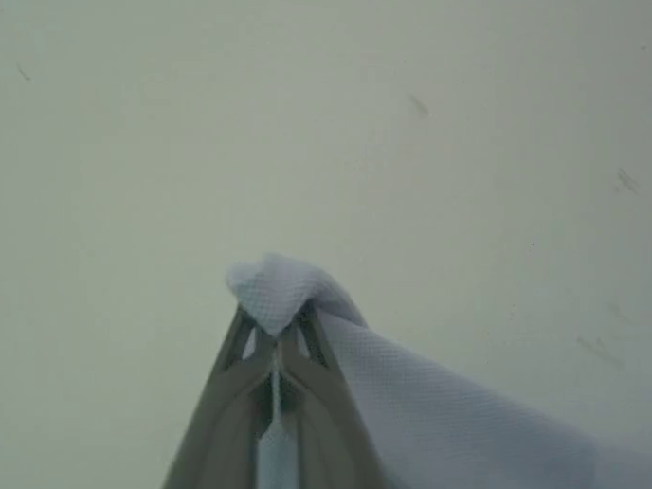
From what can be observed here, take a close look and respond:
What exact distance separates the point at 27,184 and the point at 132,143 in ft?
0.20

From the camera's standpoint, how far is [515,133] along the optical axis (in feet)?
0.88

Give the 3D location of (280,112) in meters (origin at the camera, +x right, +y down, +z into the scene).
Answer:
(-0.025, -0.072, 0.254)

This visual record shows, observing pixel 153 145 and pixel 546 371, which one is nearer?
pixel 153 145

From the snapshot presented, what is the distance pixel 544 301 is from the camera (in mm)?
277

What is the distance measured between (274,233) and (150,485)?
0.16 meters

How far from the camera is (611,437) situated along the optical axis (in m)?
0.28

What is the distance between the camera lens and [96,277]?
0.826ft

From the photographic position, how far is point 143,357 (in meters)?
0.26

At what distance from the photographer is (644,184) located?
0.28 metres

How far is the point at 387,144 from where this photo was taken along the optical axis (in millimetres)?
261

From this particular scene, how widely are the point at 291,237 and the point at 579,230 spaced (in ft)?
0.54

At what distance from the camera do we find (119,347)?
256 millimetres

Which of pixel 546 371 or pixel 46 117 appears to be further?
pixel 546 371

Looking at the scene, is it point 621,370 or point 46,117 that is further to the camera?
point 621,370

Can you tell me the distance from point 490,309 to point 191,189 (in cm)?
18.0

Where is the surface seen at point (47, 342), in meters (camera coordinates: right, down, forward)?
(-0.156, 0.055, 0.253)

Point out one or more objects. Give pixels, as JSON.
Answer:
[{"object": "shirt", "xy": [462, 443]}]
